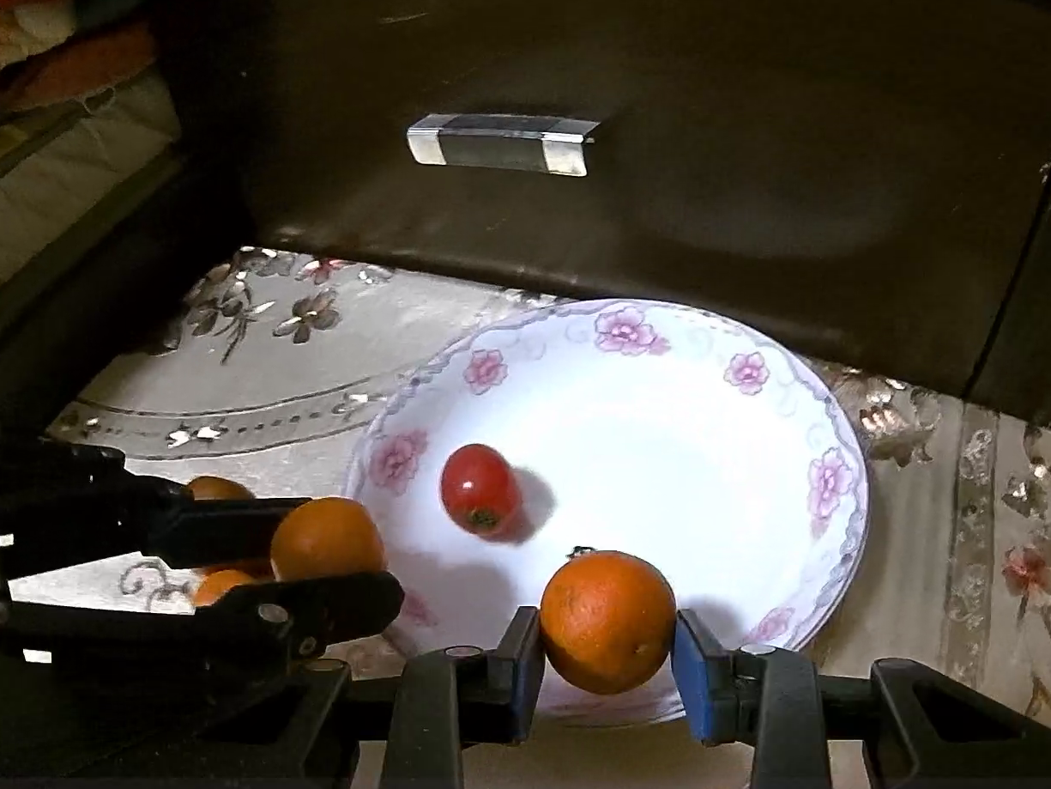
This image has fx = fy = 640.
Looking at the metal handle, would the orange at pixel (608, 606) have to come closer to the camera or go farther from it to end up there? Farther.
If the white flowered plate at pixel (661, 432) were slid to the metal handle, which way would it move in the image, down or up? Up.
In the picture, does the path from the white flowered plate at pixel (661, 432) to the orange at pixel (608, 606) go down or up? Down.
The metal handle doesn't move. Which direction in the frame, up or down, does the dark red tomato at pixel (480, 494) have to travel to reach it? Up.
Where is the dark red tomato at pixel (480, 494) relative to the white flowered plate at pixel (661, 432) in the image, left or right? Left.
With an aperture of 1.5 centimeters, is the gripper too narrow for the dark red tomato at pixel (480, 494)? Yes.
Does the orange at pixel (608, 606) measure wider than 4 centimeters? No.
